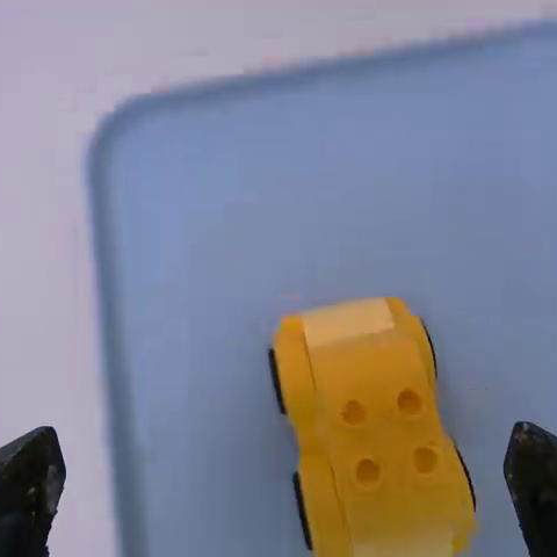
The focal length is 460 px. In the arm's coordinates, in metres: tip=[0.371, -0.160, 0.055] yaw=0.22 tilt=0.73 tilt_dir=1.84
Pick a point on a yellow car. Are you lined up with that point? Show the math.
Yellow car: at (382, 400)
Where the gripper would land if lowered straight down: (295, 435)
Error right in the image ≈ 0.026 m
Error up in the image ≈ 0.011 m
Image right, in the arm's axes = (cos(yaw), sin(yaw)) = (cos(0.22), sin(0.22)) = (0.976, 0.218)
Image up, in the arm's axes = (-sin(yaw), cos(yaw)) = (-0.218, 0.976)
Move = error right × image right + error up × image up = 0.026 × (0.976, 0.218) + 0.011 × (-0.218, 0.976) = (0.023, 0.016) m
New position = tip + move = (0.371, -0.160) + (0.023, 0.016) = (0.394, -0.144) m
Distance to move = √(0.023² + 0.016²) = 0.028 m
Lined up (within 0.02 m)? 0.028 ≥ 0.02, so no
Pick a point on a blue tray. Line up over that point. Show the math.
Blue tray: at (188, 243)
Where the gripper would land if lowered straight down: (295, 435)
Error right in the image ≈ -0.049 m
Error up in the image ≈ 0.083 m
Image right, in the arm's axes = (cos(yaw), sin(yaw)) = (cos(0.22), sin(0.22)) = (0.976, 0.218)
Image up, in the arm's axes = (-sin(yaw), cos(yaw)) = (-0.218, 0.976)
Move = error right × image right + error up × image up = -0.049 × (0.976, 0.218) + 0.083 × (-0.218, 0.976) = (-0.066, 0.070) m
New position = tip + move = (0.371, -0.160) + (-0.066, 0.070) = (0.305, -0.090) m
Distance to move = √((-0.066)² + 0.070²) = 0.096 m
Already lined up (within 0.02 m)? 0.096 ≥ 0.02, so no
